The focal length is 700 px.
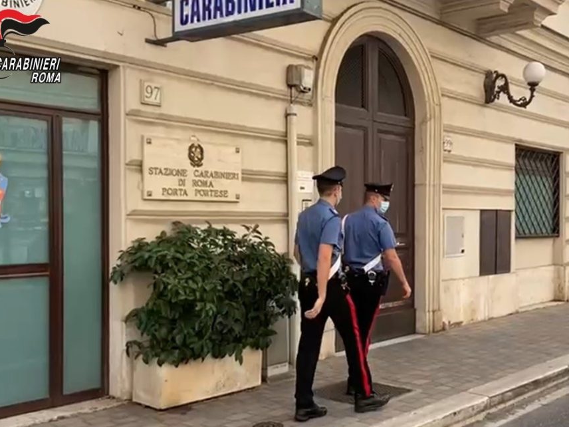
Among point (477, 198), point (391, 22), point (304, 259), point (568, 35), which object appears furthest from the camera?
point (568, 35)

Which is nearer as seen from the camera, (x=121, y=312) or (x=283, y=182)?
(x=121, y=312)

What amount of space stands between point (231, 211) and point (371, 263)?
1.43m

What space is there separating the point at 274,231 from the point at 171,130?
5.20 ft

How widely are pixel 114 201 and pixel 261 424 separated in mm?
2111

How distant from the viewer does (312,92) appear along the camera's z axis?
291 inches

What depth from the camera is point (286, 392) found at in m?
6.10

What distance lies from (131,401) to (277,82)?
10.9 feet

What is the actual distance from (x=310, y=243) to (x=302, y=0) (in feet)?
5.78

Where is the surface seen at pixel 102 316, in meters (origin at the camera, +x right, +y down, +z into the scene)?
(-1.49, 0.85, 5.80)

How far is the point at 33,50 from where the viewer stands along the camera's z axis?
5171 millimetres

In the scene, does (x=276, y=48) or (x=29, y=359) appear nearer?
(x=29, y=359)

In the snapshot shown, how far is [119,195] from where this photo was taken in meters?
5.69

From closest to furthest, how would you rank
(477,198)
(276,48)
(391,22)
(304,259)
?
(304,259) → (276,48) → (391,22) → (477,198)

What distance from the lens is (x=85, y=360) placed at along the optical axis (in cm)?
573

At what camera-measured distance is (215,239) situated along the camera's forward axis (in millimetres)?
5907

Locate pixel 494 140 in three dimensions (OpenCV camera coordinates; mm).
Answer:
(3109, -1076, 10301)

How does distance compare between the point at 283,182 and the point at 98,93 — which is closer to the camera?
the point at 98,93

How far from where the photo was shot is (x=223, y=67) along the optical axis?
6.47 meters

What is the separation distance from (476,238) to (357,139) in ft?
9.20

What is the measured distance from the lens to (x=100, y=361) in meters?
5.82

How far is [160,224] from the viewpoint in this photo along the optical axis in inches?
235

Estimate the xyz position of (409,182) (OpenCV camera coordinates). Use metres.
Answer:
(1.60, -0.40, 9.00)
